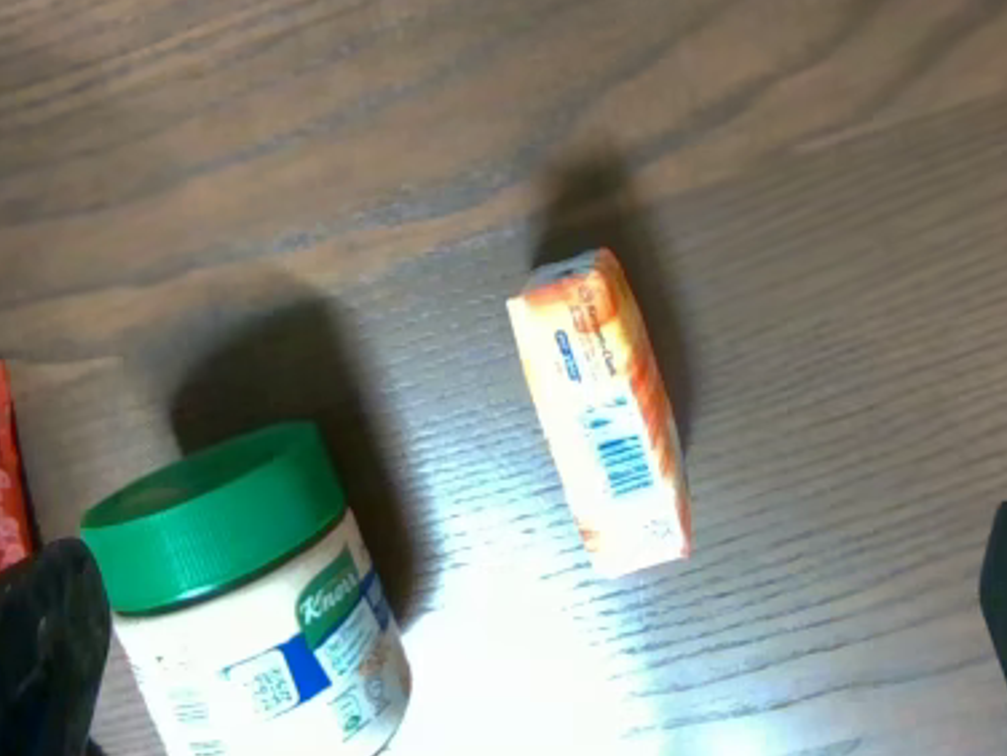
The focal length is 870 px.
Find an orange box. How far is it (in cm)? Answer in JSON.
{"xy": [603, 408], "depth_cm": 20.6}
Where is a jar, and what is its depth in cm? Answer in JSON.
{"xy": [253, 617], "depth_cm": 20.8}
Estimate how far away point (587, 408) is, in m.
0.207
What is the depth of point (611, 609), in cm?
26.9
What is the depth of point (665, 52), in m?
0.247
